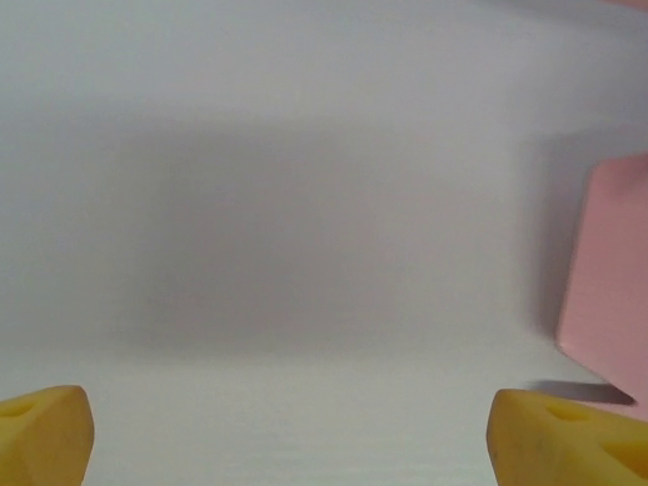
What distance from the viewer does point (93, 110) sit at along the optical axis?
0.18m

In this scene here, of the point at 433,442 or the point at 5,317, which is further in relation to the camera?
the point at 433,442

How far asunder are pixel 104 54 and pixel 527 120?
179 millimetres

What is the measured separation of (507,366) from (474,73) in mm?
125

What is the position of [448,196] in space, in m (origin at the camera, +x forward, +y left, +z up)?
(0.204, -0.051, 0.019)

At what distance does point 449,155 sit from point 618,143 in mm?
84

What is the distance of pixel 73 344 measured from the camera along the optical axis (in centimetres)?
16.1

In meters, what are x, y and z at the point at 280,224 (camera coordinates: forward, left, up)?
(0.186, 0.017, 0.007)

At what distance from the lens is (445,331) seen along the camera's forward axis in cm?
19.3

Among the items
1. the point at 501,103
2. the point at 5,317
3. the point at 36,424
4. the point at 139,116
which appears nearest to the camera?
the point at 36,424

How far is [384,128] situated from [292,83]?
0.138 feet

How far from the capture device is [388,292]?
0.19 metres

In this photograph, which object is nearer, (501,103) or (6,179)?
(6,179)

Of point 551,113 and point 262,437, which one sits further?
point 551,113

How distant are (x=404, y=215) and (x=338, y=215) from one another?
2.7 centimetres

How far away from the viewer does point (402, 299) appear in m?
0.19

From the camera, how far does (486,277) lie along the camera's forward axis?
20.1 cm

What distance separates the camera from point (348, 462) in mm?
175

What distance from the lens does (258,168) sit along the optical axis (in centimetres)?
18.8

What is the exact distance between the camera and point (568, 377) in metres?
0.20

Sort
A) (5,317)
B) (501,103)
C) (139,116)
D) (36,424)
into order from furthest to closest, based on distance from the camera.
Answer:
(501,103), (139,116), (5,317), (36,424)

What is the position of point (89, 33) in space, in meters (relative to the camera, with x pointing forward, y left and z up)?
(0.182, 0.091, 0.082)
